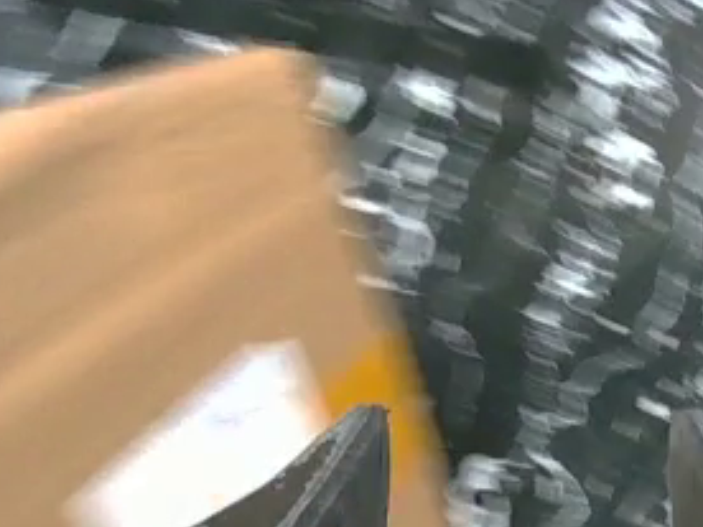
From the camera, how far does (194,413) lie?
0.263 metres

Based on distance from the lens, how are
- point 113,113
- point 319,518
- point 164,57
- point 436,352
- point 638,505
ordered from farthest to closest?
point 164,57 > point 436,352 > point 638,505 > point 113,113 > point 319,518

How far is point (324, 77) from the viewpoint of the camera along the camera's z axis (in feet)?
2.057

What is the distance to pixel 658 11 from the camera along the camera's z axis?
55.9 centimetres

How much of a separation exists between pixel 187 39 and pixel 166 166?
0.432 m

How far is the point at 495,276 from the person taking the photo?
0.532 m

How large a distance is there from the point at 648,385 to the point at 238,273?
26.7 centimetres

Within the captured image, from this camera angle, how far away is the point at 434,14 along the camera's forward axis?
0.618 m

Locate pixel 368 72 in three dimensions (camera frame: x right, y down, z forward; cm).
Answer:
(1.1, -11.5, 61.8)

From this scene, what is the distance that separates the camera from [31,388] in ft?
0.748

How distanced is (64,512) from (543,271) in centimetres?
33.9

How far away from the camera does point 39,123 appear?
245 mm

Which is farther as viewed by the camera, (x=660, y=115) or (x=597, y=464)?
(x=660, y=115)

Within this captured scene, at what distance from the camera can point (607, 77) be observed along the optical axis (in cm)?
55.4

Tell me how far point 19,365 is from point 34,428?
0.014m

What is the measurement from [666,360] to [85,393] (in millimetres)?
322

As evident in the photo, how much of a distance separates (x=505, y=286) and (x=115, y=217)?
0.307 metres

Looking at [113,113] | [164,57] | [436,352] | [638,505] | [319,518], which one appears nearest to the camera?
[319,518]

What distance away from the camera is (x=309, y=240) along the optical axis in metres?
0.310

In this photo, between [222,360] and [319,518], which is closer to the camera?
[319,518]

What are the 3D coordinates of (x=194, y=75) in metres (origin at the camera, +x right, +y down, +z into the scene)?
(-0.041, -0.051, 0.286)

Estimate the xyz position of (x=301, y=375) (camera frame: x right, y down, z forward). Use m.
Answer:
(-0.014, 0.033, 0.300)
